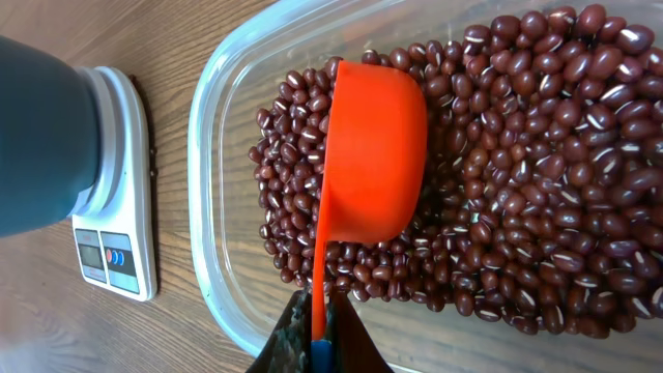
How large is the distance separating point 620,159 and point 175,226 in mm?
288

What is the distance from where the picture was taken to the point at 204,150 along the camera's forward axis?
0.132 meters

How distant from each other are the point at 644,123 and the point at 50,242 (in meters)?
0.663

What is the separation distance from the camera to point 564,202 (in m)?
0.100

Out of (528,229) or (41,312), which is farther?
(41,312)

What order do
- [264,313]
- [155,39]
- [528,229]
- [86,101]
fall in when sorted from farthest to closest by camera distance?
1. [155,39]
2. [86,101]
3. [264,313]
4. [528,229]

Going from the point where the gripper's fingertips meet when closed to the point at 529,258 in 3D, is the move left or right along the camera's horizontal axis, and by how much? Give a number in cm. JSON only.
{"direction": "right", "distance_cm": 6.2}

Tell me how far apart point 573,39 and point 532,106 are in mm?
19

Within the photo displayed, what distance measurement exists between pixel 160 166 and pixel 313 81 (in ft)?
0.723

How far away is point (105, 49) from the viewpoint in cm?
37.2

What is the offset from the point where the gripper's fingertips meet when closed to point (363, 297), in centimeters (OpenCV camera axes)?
(1.4, 0.9, 3.7)

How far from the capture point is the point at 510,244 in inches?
4.39

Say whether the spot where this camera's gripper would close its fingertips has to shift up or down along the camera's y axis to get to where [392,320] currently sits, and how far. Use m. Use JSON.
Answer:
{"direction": "down", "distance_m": 0.031}

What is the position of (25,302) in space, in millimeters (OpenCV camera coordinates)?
(-547, 211, 602)

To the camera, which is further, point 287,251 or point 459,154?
point 287,251

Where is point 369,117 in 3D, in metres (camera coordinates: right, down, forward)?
(0.012, -0.020, 0.099)

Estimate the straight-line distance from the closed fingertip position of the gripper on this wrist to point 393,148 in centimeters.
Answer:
4.9

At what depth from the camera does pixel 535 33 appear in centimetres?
9.0

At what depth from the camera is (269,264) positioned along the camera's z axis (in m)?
0.215

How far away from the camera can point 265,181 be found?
5.77 inches

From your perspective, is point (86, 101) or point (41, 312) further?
point (41, 312)

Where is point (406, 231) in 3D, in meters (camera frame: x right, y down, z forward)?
(0.031, 0.018, 0.132)

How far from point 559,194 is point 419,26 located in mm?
96

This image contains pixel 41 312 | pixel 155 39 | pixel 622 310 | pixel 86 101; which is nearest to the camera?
pixel 622 310

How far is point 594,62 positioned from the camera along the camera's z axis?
8.4 centimetres

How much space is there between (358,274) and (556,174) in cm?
7.5

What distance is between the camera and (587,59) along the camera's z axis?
8.5 centimetres
